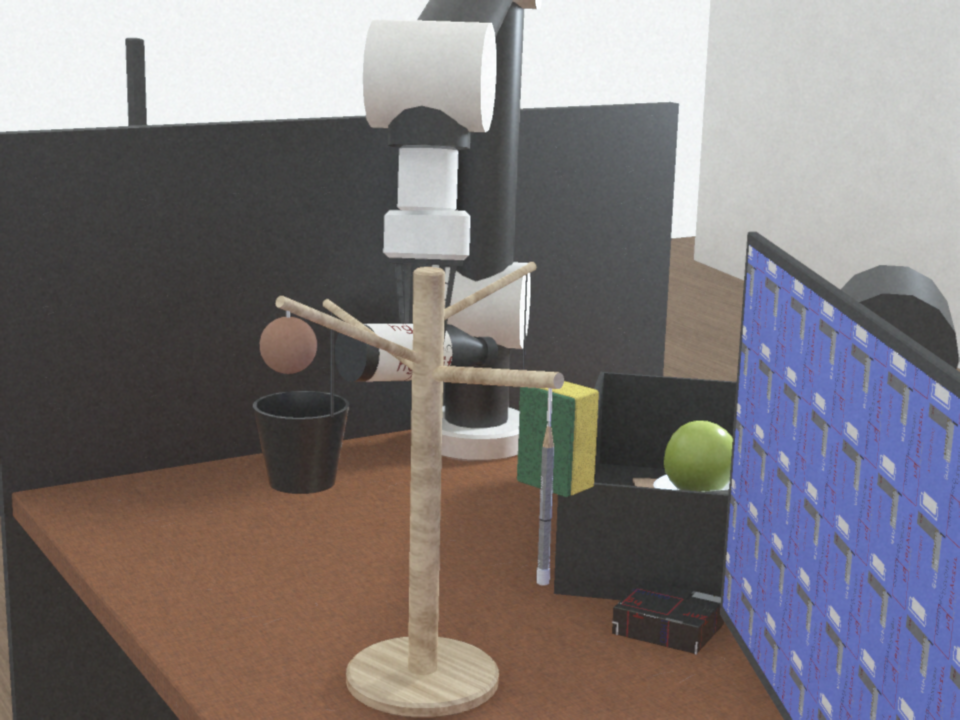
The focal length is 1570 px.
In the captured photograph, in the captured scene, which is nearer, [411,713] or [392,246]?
[411,713]

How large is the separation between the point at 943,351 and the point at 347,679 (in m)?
0.57

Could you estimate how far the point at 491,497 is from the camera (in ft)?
6.02

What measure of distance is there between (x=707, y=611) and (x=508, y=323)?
55.0 centimetres

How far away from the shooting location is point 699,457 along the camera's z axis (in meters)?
1.63

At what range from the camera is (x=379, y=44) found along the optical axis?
150.8 cm

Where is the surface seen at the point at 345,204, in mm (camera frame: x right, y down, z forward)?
(-166, -192, 1938)

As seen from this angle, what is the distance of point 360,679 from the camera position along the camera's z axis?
1359 mm

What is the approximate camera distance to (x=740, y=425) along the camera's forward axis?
3.986ft

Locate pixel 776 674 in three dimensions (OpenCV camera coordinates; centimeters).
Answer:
(21.2, 22.5, 112.7)

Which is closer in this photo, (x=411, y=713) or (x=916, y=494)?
(x=916, y=494)

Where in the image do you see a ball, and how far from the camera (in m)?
(288,345), 1.164 m

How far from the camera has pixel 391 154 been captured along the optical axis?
195.4cm

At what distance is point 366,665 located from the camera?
4.544 feet

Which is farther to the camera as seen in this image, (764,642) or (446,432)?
(446,432)

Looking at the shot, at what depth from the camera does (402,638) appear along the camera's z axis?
1.44 m

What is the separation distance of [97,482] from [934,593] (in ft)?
4.00

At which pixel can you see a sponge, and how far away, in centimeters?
[566, 434], 138.4 centimeters

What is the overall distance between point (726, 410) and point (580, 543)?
417 millimetres
